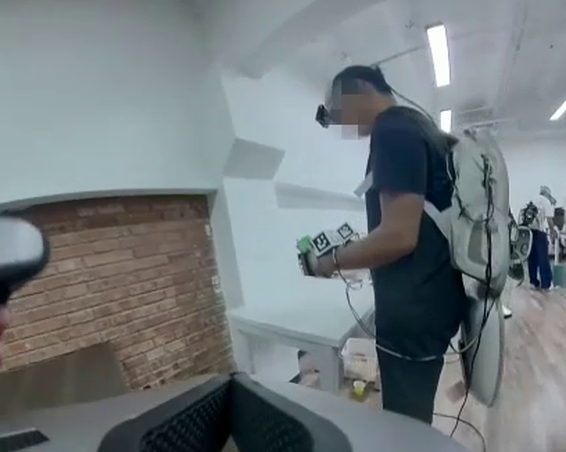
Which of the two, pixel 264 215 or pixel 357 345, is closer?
pixel 264 215

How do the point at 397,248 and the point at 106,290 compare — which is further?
the point at 106,290

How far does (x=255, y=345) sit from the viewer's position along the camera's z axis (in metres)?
1.042

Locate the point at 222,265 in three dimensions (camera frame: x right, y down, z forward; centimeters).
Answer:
(-33.8, 22.0, 113.9)

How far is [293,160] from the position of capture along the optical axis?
1736 millimetres

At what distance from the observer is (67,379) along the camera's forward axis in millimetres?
322

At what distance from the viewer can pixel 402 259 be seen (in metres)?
0.490

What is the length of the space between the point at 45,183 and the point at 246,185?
96.6cm

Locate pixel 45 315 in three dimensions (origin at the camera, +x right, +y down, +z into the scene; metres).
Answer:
(-0.927, 0.312, 0.444)

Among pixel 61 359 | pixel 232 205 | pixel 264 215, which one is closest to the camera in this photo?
pixel 61 359

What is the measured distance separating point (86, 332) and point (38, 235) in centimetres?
96.0

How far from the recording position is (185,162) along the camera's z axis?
980mm

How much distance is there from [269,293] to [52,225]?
3.817 ft

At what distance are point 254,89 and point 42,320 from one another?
1595 mm

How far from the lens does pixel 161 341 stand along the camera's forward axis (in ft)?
2.667

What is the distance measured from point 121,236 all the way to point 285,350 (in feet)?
3.848

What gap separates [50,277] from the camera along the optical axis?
1.647 feet

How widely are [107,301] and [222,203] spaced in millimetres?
755

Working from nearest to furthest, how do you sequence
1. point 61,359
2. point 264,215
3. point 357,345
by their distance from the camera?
point 61,359 < point 264,215 < point 357,345

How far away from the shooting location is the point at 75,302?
21.99 inches

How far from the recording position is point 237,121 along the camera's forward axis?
1021 mm

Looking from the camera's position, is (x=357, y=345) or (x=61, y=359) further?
(x=357, y=345)

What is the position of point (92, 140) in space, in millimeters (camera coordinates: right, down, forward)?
(-750, -403, 642)
